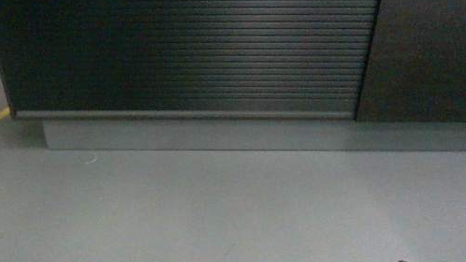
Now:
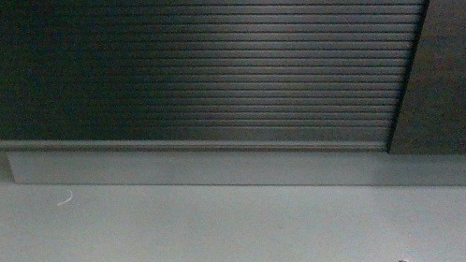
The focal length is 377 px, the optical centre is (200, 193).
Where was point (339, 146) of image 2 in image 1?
[315, 115]
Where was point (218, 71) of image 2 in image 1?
[217, 53]
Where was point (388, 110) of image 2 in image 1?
[354, 85]
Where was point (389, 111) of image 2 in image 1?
[355, 86]
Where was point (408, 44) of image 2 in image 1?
[367, 31]
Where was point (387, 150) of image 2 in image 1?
[355, 119]
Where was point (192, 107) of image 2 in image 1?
[196, 82]
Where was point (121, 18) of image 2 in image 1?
[140, 10]
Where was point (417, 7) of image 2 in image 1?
[373, 1]
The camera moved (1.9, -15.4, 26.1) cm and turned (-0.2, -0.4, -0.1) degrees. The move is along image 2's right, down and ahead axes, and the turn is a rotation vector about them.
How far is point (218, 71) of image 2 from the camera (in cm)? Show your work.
Same point in image 1: (217, 53)
Lens distortion: small
Without the rotation = (217, 53) rotated by (0.2, 0.4, 0.1) degrees = (220, 51)
Shift in y = 51 − 71 = -20 px
Pixels from centre = 51 − 193 = -142 px
Depth = (focal length × move down − pixels from centre × move ahead) / shift = (377 × (-15.4) − (-142) × 26.1) / (-20) = (-5805.8 − (-3706.2)) / (-20) = -2099.6 / (-20) = 105.0 cm
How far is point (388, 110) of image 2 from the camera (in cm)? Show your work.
Same point in image 1: (354, 85)
Lens distortion: small
Without the rotation = (354, 85) rotated by (0.2, 0.4, 0.1) degrees = (357, 84)
Shift in x = 357 − 388 = -31 px
Pixels from centre = 357 − 200 = 157 px
Depth = (focal length × move right − pixels from centre × move ahead) / shift = (377 × 1.9 − 157 × 26.1) / (-31) = (716.3 − 4097.7) / (-31) = -3381.4 / (-31) = 109.1 cm
